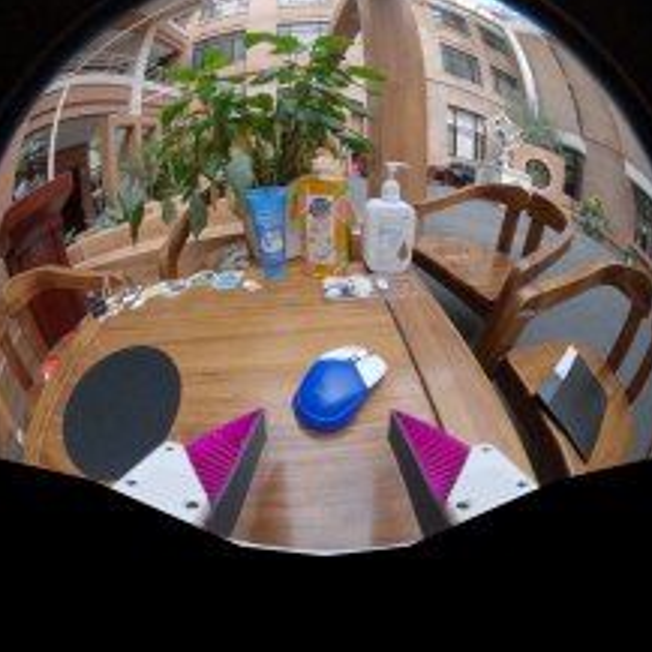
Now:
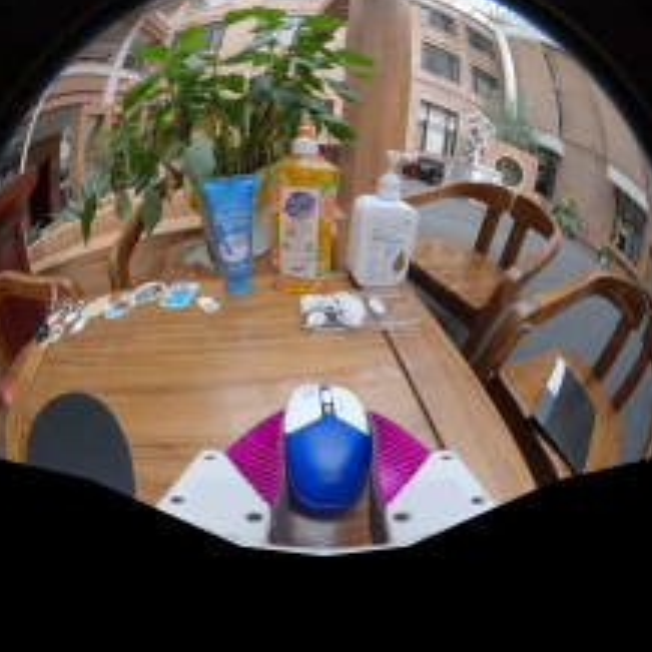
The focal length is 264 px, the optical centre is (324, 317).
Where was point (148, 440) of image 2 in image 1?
[198, 370]
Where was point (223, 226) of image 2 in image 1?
[263, 226]
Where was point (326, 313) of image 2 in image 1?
[341, 289]
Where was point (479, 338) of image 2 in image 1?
[493, 327]
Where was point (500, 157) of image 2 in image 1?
[528, 160]
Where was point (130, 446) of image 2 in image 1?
[182, 376]
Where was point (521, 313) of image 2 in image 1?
[523, 298]
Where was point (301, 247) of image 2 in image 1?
[323, 240]
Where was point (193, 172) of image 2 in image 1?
[235, 184]
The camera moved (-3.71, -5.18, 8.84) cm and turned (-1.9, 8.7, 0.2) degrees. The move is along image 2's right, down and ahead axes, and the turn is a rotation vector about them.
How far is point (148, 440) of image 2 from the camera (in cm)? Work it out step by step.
Match in image 1: (198, 370)
Lens distortion: too large to triangulate
Estimated depth ≈ 17.1 cm
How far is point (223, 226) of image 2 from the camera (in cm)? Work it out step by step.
Match in image 1: (263, 226)
Lens distortion: too large to triangulate
Estimated depth ≈ 29.4 cm
